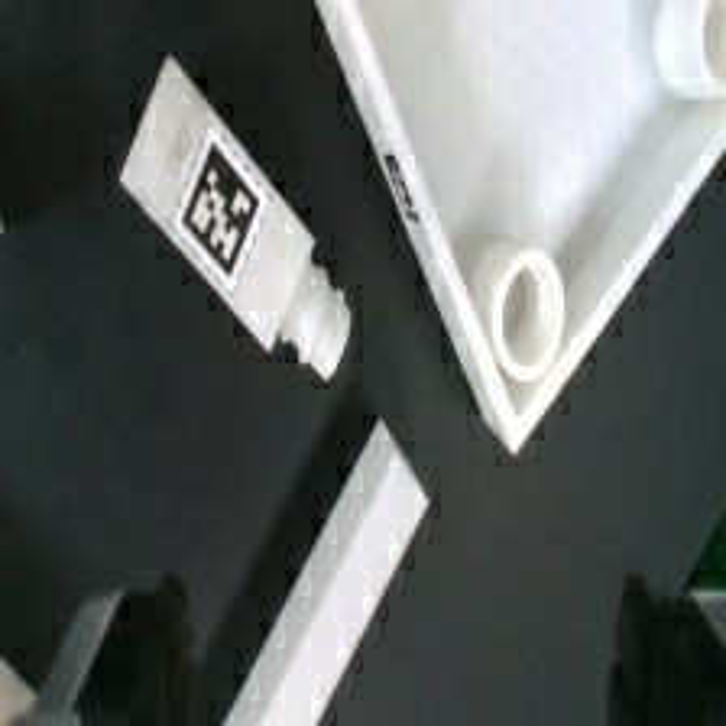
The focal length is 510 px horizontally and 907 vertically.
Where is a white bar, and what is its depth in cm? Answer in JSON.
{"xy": [380, 503], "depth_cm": 21.6}
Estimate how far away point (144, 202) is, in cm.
18.1
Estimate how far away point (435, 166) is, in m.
0.23
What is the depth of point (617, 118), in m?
0.25
